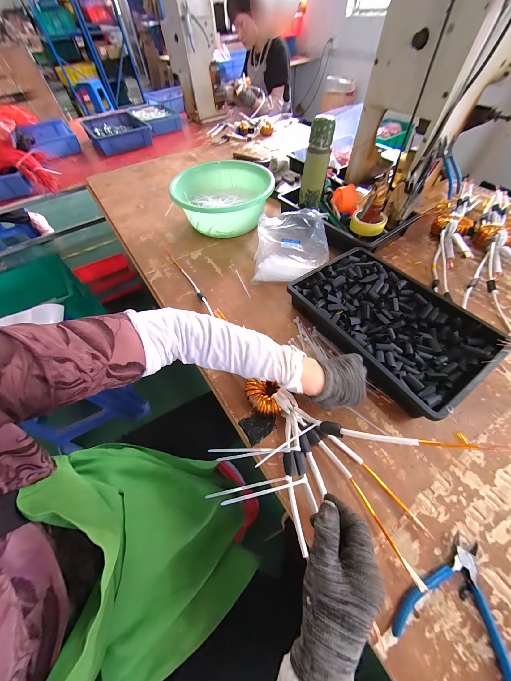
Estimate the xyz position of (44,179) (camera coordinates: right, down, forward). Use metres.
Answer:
(-0.866, -0.661, 0.918)

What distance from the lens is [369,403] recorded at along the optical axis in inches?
16.33

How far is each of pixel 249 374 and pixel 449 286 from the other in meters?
0.59

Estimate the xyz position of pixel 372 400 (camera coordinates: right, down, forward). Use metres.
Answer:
(0.218, 0.112, 0.418)

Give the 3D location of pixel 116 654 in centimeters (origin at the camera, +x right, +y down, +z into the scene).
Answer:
(-18.5, 41.6, 29.6)

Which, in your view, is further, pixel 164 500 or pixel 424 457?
pixel 164 500

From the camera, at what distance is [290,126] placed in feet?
4.29

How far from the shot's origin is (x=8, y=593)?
16.4cm

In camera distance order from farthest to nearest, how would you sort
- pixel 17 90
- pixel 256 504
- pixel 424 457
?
pixel 17 90 > pixel 256 504 > pixel 424 457

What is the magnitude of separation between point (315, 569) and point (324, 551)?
17mm

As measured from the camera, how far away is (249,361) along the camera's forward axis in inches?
12.28

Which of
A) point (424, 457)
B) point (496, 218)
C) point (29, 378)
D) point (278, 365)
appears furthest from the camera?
point (496, 218)

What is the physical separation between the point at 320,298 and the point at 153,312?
0.34 meters

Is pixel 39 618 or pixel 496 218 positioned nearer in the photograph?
pixel 39 618

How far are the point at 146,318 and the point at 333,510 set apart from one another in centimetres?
30.6

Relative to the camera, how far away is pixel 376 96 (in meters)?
0.65

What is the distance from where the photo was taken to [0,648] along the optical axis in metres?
0.15

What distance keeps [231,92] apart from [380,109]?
1.16 metres

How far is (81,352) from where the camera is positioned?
20.9cm

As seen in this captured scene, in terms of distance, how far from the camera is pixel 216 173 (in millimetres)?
757

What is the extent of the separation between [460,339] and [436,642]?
440 millimetres

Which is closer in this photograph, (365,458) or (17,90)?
(365,458)

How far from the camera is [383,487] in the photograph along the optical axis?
34.2cm
